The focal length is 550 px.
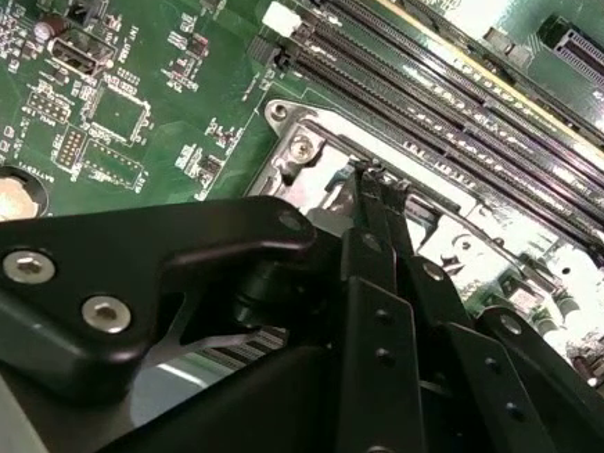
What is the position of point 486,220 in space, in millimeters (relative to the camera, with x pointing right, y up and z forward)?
(68, 2, 198)

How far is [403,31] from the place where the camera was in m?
0.165

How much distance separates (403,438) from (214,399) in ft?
0.084

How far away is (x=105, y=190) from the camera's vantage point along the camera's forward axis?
0.661 ft

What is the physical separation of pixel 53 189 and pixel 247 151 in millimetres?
73

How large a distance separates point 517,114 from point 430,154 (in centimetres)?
3.1

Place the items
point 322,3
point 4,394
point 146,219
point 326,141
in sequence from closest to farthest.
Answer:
1. point 4,394
2. point 146,219
3. point 322,3
4. point 326,141

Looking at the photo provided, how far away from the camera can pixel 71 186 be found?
0.202 m

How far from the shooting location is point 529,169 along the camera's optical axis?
185 mm

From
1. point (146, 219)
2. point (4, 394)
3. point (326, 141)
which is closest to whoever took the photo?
point (4, 394)

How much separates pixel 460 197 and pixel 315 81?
0.067 meters

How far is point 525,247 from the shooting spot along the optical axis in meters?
0.204

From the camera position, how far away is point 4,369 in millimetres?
72

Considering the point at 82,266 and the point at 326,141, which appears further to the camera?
the point at 326,141

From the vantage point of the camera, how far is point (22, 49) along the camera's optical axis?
176 mm

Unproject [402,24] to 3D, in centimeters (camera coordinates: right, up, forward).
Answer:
(3.0, 6.1, 16.4)

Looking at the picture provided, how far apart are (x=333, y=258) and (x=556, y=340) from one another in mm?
140

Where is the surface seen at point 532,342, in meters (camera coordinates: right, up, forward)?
(0.049, -0.025, 0.114)

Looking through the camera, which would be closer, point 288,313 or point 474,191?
point 288,313

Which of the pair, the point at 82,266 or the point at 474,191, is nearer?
the point at 82,266

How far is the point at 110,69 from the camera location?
0.179m

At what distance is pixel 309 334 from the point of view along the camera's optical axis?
4.28 inches

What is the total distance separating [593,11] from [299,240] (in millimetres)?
122
